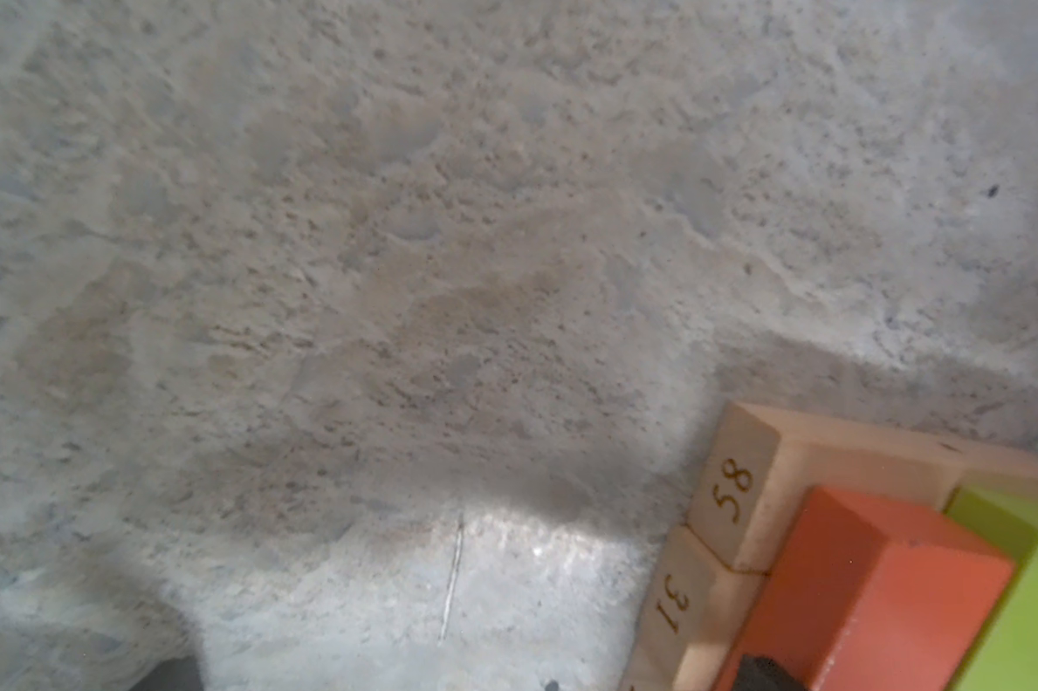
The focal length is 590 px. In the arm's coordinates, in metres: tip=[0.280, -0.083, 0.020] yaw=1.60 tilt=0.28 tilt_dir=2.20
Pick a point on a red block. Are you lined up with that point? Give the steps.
Red block: pixel (883, 590)
Spot straight below the gripper: (449, 625)
Offset right in the picture: about 0.059 m
Offset up in the picture: about 0.018 m
Picture right, in the arm's axes = (cos(yaw), sin(yaw)) = (cos(1.60), sin(1.60)) = (-0.029, 1.000)
Picture up, in the arm's axes = (-sin(yaw), cos(yaw)) = (-1.000, -0.029)
Move = offset right * picture right + offset up * picture up = 0.059 * (-0.029, 1.000) + 0.018 * (-1.000, -0.029) = (-0.020, 0.058) m
Goal = tip + move = (0.280, -0.083) + (-0.020, 0.058) = (0.260, -0.025) m
Distance to move = sqrt((-0.020)^2 + 0.058^2) = 0.061 m
Lined up (within 0.02 m)? 0.061 >= 0.02, so no
